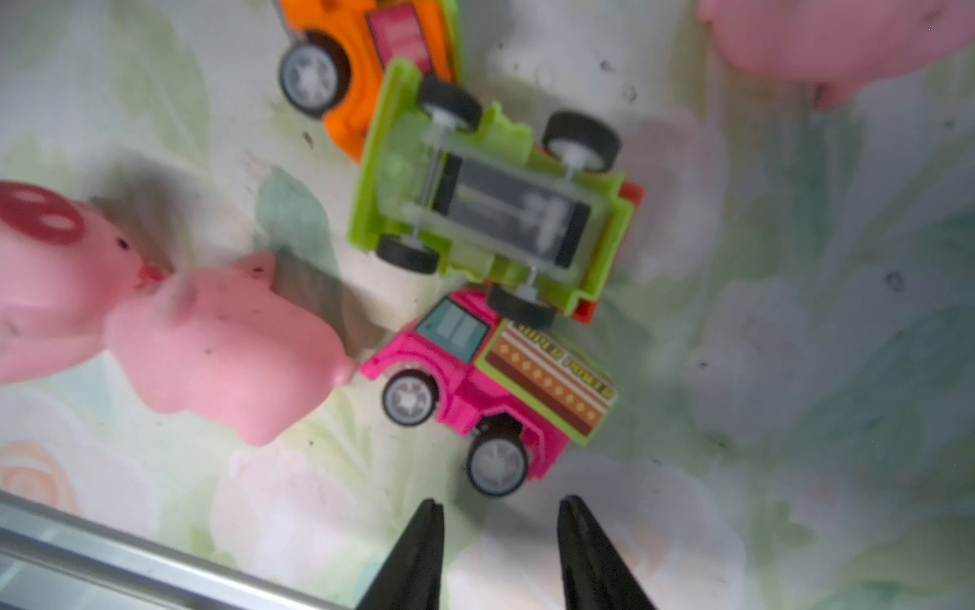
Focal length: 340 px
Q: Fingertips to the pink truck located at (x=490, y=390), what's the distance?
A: 3.9cm
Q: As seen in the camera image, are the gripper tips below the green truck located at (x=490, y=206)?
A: yes
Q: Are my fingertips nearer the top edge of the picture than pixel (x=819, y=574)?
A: yes
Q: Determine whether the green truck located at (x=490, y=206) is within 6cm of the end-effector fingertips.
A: no
